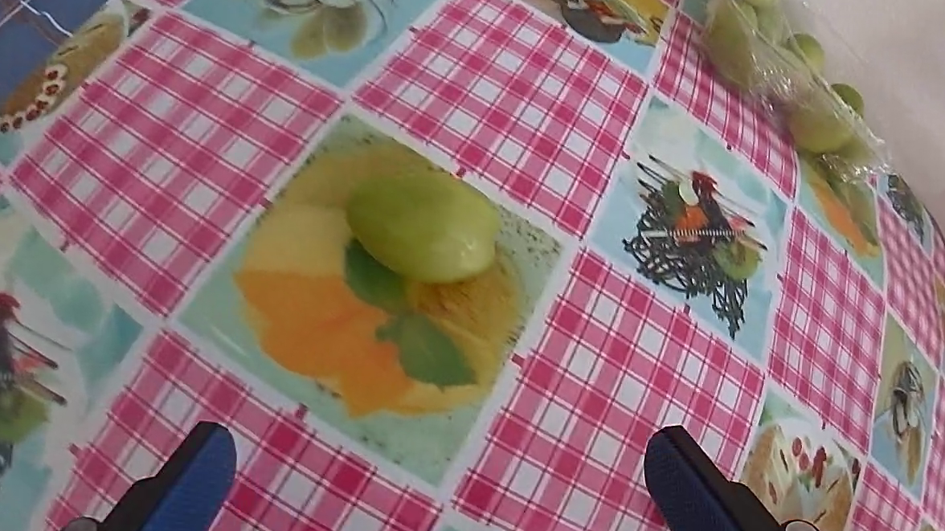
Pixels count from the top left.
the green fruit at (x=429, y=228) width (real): 5.2 cm
